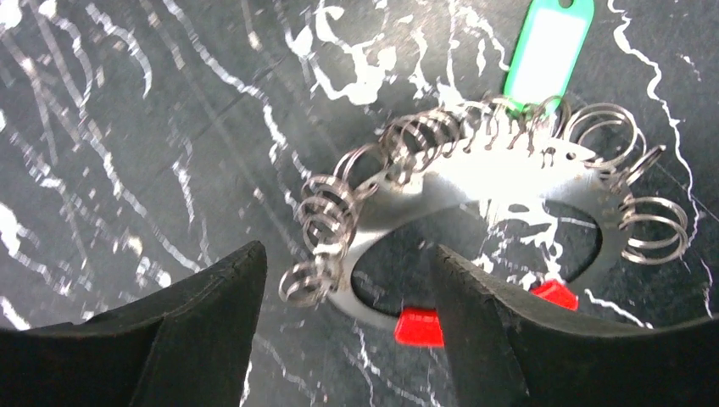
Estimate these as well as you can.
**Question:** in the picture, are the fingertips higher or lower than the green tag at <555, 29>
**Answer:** lower

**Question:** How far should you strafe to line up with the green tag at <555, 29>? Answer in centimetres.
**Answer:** 7.6 cm to the right

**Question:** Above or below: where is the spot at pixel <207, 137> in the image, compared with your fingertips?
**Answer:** above

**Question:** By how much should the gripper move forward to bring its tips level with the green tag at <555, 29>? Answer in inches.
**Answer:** 2.0 in

